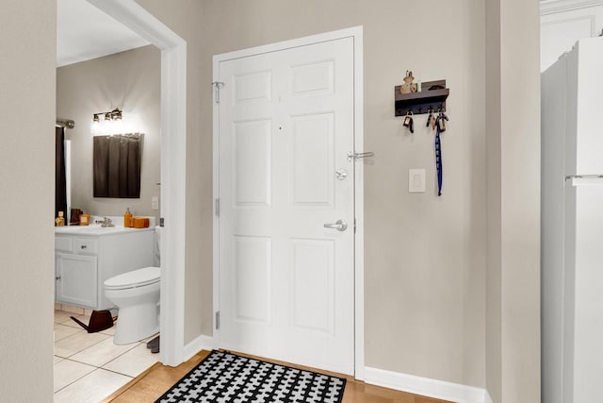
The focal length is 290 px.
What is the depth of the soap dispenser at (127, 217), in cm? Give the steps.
Opposite edges: (128, 207), (127, 227)
Actual size ≈ 19.9 cm
Apparent size = √((128 − 127)² + (227 − 207)²) = 20 px
Depth = focal length × actual size / apparent size = 290 × 19.9 / 20 = 288.6 cm
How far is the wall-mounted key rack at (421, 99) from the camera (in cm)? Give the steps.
Opposite edges: (394, 101), (449, 94)
Actual size ≈ 30.2 cm
Apparent size = √((449 − 394)² + (101 − 94)²) = 55 px
Depth = focal length × actual size / apparent size = 290 × 30.2 / 55 = 159.2 cm
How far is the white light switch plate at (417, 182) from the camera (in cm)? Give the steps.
Opposite edges: (417, 168), (417, 193)
Actual size ≈ 13.6 cm
Apparent size = 193 − 168 = 25 px
Depth = focal length × actual size / apparent size = 290 × 13.6 / 25 = 157.8 cm
